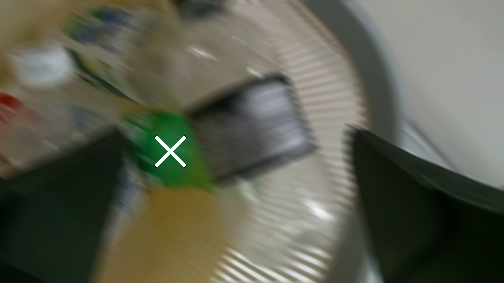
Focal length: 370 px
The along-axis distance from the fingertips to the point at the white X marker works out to 0.053 meters.
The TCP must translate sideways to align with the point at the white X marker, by 0.052 meters to the left.
